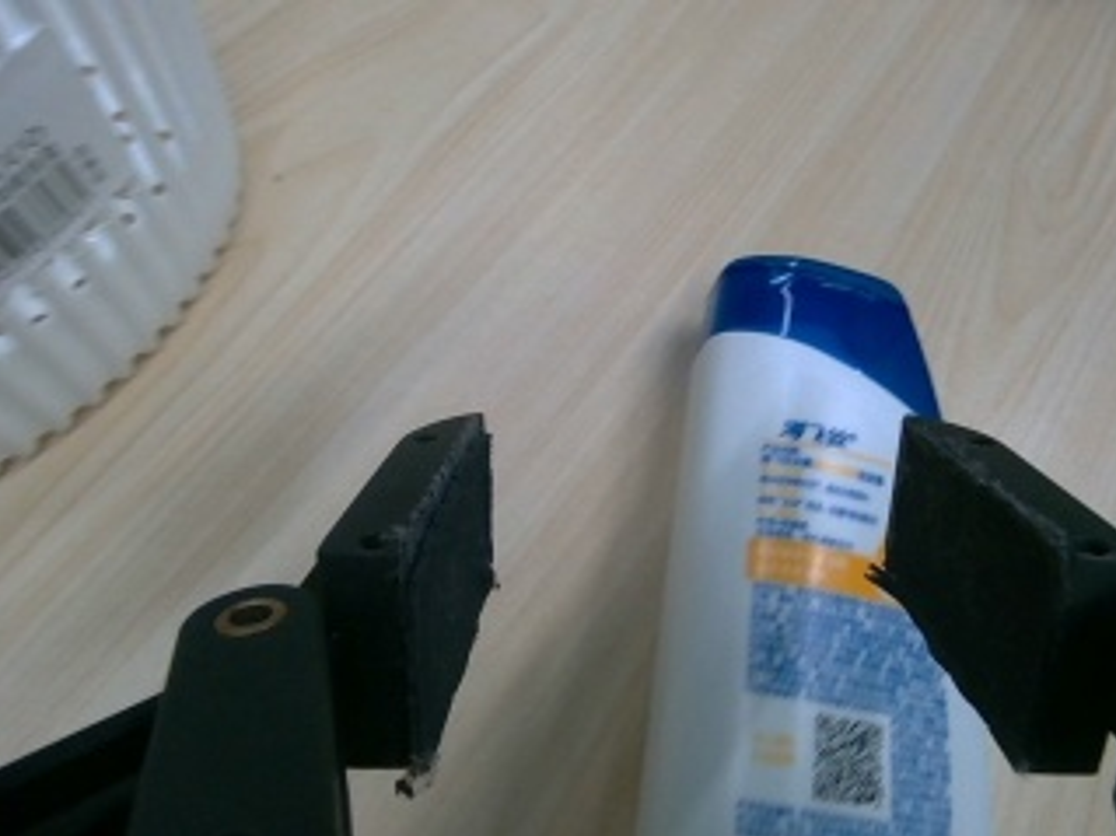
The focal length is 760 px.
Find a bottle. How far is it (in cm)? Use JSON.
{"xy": [813, 732], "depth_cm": 11.8}
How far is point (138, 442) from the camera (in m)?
0.160
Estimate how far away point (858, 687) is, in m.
0.123
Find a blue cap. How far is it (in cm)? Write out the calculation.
Location: (820, 306)
Endpoints: (722, 278), (922, 355)
Span in the image = √((922 - 722)² + (355 - 278)²) = 214 px
Actual span ≈ 4.4 cm
Distance = focal length × actual span / span in the image = 760 × 4.4 / 214 = 15.6 cm
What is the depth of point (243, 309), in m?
0.176
